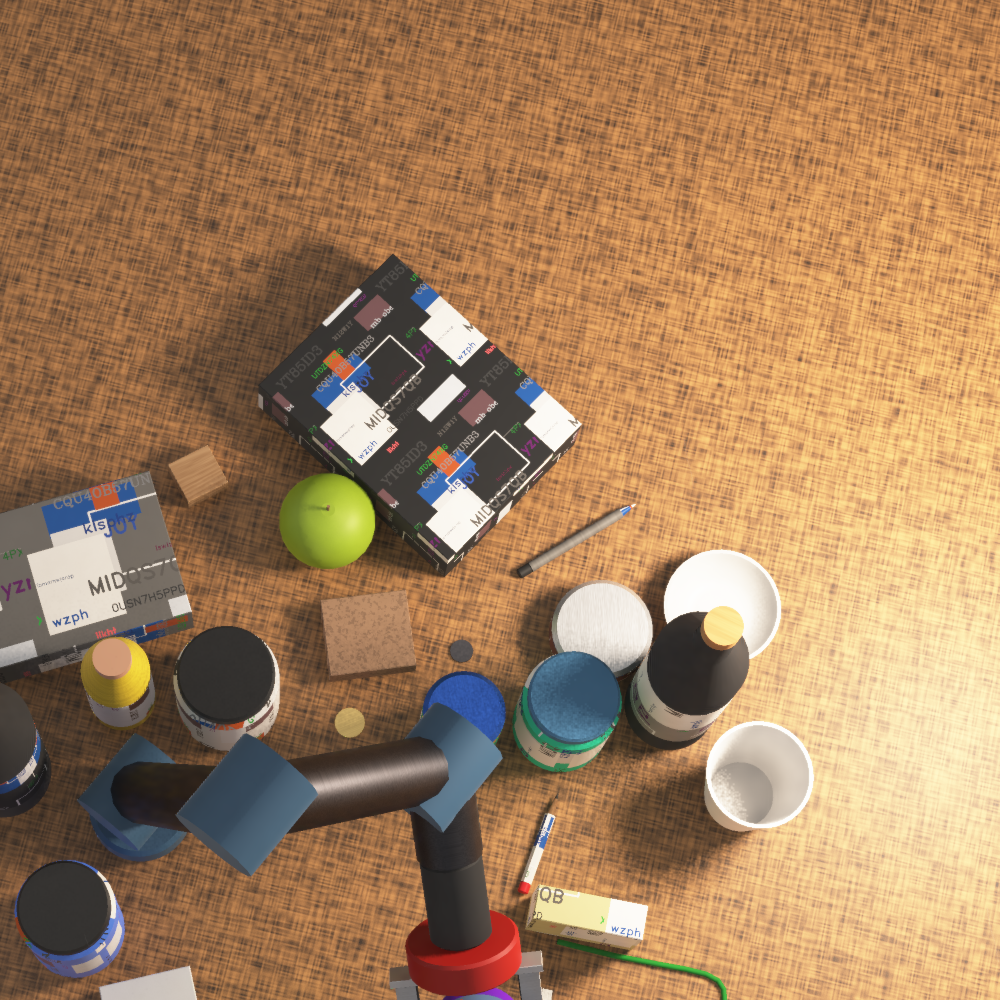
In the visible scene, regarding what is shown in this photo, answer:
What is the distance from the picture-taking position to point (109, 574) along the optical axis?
7.495 ft

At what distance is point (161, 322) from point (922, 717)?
0.734 m

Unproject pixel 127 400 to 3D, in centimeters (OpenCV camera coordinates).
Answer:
(-31.9, -8.5, 238.5)

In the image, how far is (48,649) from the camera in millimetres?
2264

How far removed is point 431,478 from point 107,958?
0.472m

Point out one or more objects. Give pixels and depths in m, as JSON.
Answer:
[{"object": "bottle", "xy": [688, 678], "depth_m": 2.138}, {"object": "block", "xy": [198, 476], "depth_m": 2.353}]

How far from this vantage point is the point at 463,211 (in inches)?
96.66

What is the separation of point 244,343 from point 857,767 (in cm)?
63.6

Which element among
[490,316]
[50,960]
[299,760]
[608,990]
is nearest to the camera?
[299,760]

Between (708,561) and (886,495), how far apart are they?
17.5cm

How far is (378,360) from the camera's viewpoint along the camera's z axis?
7.705ft

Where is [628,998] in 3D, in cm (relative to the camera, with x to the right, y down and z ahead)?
(10.5, 40.8, 228.2)

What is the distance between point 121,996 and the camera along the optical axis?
7.293 feet

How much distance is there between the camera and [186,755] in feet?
7.571

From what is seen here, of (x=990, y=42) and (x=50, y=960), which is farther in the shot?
(x=990, y=42)

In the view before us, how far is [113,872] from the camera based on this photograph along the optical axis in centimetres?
227.7

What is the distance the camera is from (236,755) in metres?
1.793

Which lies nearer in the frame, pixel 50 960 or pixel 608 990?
pixel 50 960
